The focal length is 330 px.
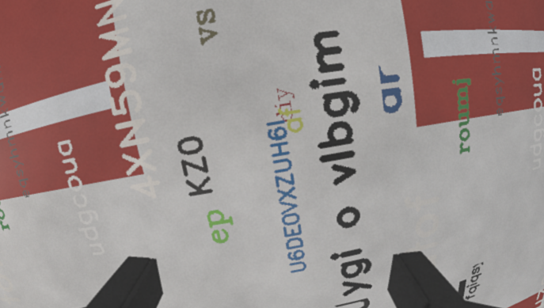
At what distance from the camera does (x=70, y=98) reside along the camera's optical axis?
0.133 meters

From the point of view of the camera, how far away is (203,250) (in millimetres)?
153

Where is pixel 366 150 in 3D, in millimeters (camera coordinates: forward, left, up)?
(148, -43, 2)

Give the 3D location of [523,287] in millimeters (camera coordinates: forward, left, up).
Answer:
(180, -182, -96)

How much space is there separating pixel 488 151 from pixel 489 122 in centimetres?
1.6

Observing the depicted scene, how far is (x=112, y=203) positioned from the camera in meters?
0.145

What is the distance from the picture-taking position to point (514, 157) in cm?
15.6

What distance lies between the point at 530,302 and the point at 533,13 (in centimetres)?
20.7

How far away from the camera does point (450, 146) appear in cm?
15.1

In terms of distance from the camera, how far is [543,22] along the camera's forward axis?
5.48 inches

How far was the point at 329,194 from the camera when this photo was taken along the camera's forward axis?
5.96 inches

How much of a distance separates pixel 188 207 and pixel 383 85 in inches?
4.09

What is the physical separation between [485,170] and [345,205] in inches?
3.26

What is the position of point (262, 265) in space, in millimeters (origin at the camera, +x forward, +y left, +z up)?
(157, 5, -55)

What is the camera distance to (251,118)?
141 mm

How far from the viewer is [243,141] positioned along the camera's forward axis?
14.3cm

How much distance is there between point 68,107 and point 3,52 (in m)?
0.051

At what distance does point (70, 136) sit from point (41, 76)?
0.033m
